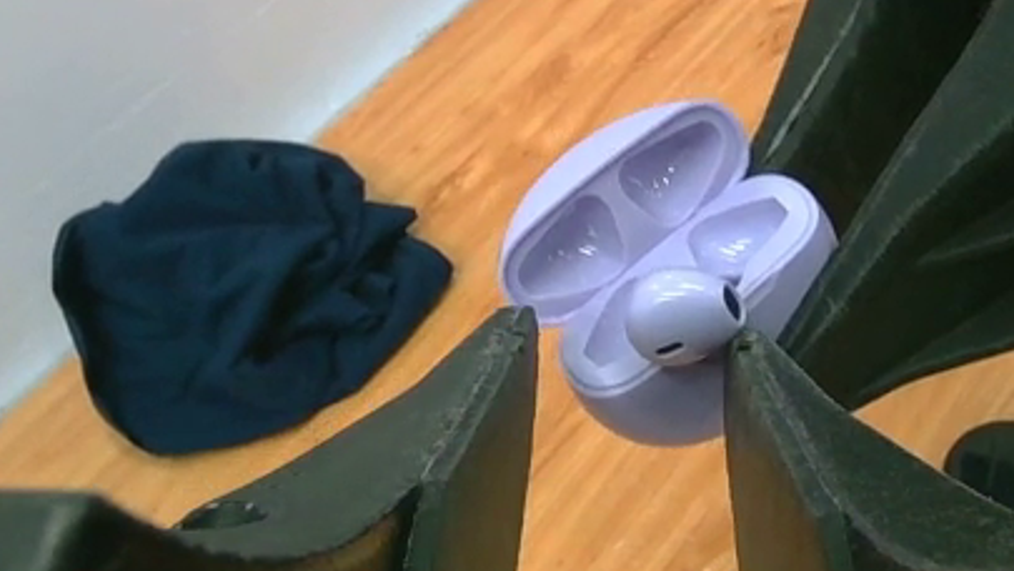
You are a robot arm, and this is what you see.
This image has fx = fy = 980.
### the earbud near (682, 319), width
Measure in meters.
0.017 m.

